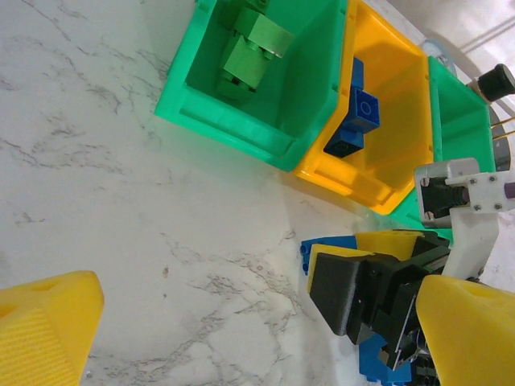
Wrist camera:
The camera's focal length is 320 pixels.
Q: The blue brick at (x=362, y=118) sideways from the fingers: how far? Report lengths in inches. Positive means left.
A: -3.7
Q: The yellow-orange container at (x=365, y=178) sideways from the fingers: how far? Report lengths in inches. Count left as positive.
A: -3.8
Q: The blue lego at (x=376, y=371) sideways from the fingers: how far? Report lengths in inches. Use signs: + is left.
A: -4.1
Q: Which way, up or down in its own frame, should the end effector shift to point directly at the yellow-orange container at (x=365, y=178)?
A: down
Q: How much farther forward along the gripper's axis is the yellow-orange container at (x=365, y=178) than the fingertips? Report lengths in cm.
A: 19.2
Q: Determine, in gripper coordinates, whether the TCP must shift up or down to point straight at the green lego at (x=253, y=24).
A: up
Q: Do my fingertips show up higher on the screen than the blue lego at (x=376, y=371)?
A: Yep
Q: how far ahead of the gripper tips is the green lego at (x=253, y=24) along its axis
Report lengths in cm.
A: 19.0
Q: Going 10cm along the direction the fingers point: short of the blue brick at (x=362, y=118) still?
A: Yep
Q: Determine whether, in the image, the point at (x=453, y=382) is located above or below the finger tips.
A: Below
